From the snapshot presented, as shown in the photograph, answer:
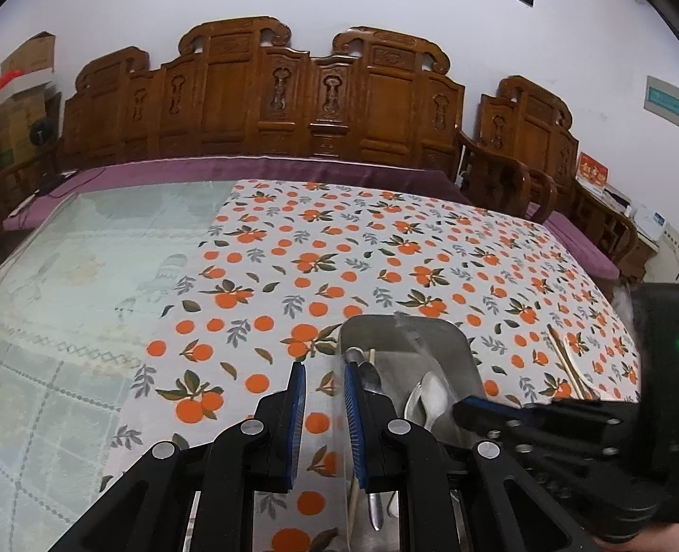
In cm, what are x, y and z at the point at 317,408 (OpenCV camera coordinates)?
(-1.8, 11.6, 23.7)

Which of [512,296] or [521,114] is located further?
[521,114]

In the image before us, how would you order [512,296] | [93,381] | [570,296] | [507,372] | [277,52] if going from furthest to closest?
1. [277,52]
2. [570,296]
3. [512,296]
4. [507,372]
5. [93,381]

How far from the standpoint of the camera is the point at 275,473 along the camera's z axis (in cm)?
6.1

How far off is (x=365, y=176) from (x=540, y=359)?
0.899 metres

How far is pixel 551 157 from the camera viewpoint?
1.186 m

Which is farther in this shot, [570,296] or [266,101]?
[266,101]

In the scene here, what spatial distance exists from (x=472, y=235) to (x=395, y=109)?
0.862m

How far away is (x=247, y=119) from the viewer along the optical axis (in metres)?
1.092

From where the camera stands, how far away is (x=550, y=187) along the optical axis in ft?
2.383

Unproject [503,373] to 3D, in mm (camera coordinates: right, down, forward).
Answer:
(194, 109, 290)

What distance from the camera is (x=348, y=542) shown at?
0.474 ft

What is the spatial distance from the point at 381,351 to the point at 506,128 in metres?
1.428

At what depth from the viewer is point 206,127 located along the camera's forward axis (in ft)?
3.559

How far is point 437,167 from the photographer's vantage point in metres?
1.221

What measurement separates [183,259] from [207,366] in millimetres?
194

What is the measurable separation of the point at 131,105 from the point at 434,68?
4.701 feet

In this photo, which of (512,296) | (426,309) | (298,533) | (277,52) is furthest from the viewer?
(277,52)

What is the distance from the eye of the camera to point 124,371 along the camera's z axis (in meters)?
0.229

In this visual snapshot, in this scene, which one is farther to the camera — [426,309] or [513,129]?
[513,129]

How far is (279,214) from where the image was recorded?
501mm

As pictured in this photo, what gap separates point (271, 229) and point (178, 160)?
37.38 inches

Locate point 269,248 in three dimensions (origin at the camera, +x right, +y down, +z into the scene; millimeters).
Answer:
(-101, -40, 416)
